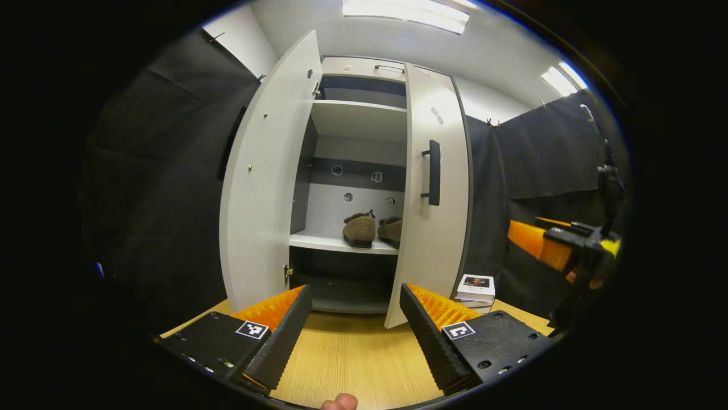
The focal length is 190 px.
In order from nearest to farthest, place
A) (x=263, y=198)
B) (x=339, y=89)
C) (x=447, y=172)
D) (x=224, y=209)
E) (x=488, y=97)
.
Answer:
(x=224, y=209) < (x=263, y=198) < (x=447, y=172) < (x=339, y=89) < (x=488, y=97)

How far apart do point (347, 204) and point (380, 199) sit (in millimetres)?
132

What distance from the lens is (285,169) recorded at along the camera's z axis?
14.14 inches

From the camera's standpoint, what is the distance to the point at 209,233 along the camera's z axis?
2.036 feet

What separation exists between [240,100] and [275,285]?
3.464ft

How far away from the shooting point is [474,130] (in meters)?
0.857

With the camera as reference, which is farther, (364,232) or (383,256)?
(383,256)

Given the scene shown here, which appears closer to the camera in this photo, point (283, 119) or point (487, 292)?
point (283, 119)

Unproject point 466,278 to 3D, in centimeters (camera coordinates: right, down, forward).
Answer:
(41.2, 32.8, 59.2)

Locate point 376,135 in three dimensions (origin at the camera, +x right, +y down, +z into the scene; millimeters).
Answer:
(48, -309, 647)

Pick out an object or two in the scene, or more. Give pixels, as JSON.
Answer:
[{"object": "table", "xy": [352, 359]}]

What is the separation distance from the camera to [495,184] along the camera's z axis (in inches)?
33.93

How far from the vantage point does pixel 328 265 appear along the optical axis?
2.245 ft

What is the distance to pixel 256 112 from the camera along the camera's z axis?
7.02 inches

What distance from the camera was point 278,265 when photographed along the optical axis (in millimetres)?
355

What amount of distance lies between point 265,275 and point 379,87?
700mm

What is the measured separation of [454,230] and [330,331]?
0.475 metres

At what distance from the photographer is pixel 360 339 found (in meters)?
0.387
